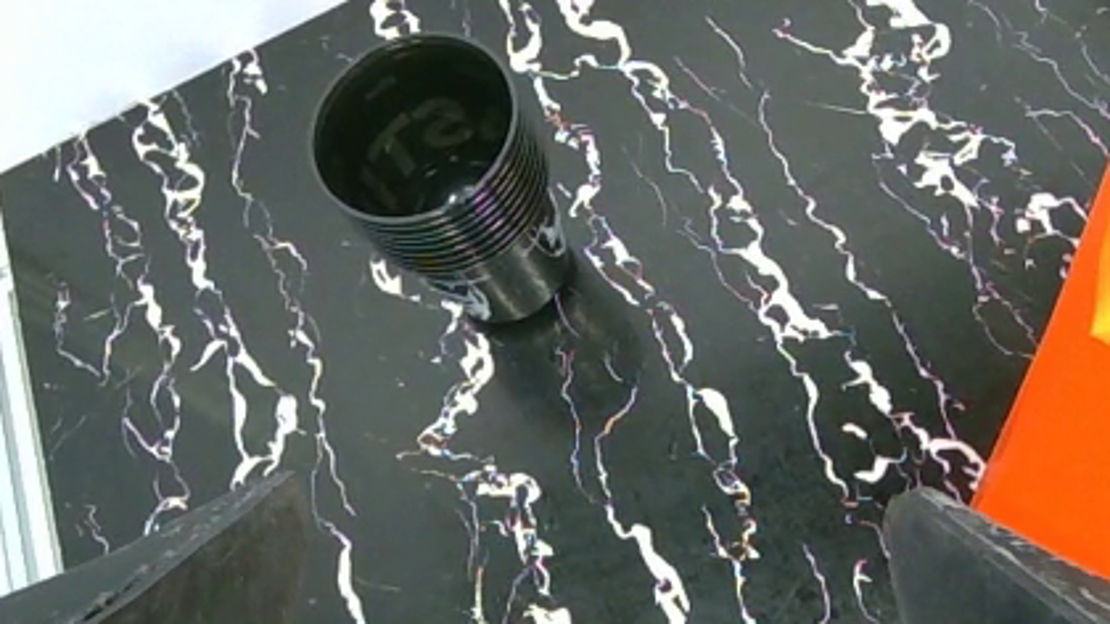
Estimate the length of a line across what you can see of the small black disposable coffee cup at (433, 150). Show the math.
Physical size: about 14.3 cm
Edges: (355, 66), (560, 286)
Size in pixels = sqrt((560 - 355)^2 + (286 - 66)^2) = 301 px
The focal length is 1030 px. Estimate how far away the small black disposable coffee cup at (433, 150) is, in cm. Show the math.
Depth = focal length * physical size / size in pixels = 1030 * 14.3 / 301 = 48.9 cm
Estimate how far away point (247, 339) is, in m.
0.56
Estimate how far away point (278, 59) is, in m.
0.63
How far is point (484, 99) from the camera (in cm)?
44.7
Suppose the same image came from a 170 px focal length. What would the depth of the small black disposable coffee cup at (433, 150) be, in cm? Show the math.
Depth = focal length * physical size / size in pixels = 170 * 14.3 / 301 = 8.1 cm
